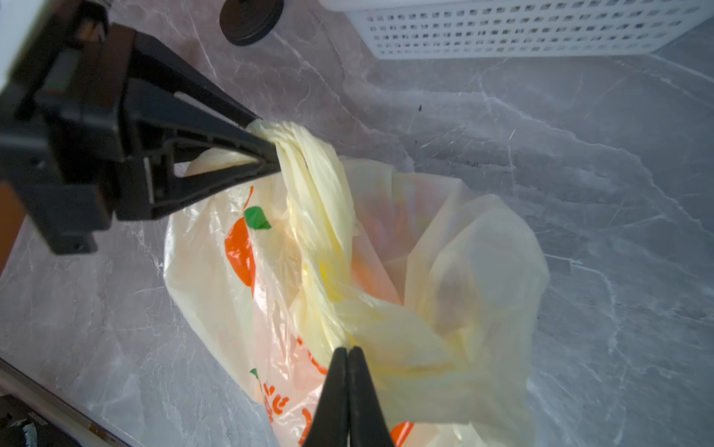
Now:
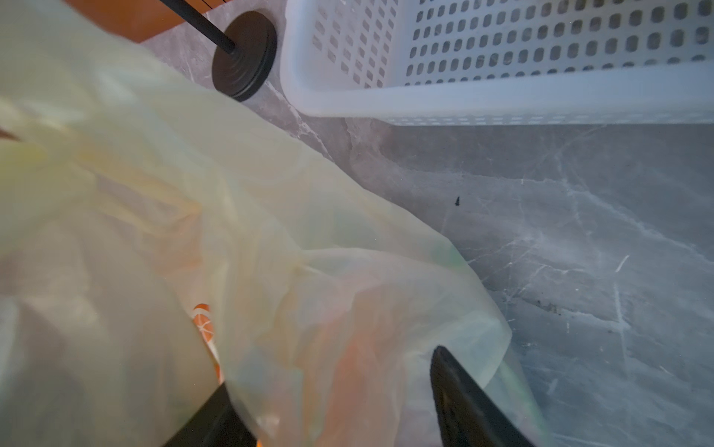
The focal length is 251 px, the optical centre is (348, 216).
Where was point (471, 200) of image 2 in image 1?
[428, 107]
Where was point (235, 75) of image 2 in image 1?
[243, 21]
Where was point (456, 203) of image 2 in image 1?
[419, 109]
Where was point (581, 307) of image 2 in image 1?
[491, 161]
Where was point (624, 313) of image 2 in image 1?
[513, 160]
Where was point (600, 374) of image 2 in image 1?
[501, 196]
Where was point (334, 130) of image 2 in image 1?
[330, 66]
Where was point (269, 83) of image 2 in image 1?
[274, 32]
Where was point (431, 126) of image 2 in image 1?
[403, 62]
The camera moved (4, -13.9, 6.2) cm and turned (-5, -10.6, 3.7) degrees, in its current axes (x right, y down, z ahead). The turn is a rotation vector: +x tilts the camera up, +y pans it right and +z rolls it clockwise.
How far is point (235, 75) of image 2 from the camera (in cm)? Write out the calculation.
In image 1: (243, 21)
Lens distortion: small, but non-square pixels can throw off triangulation
Depth ≈ 33.4 cm
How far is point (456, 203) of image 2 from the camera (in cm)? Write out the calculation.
In image 1: (419, 109)
Lens distortion: small, but non-square pixels can throw off triangulation
Depth ≈ 20.0 cm
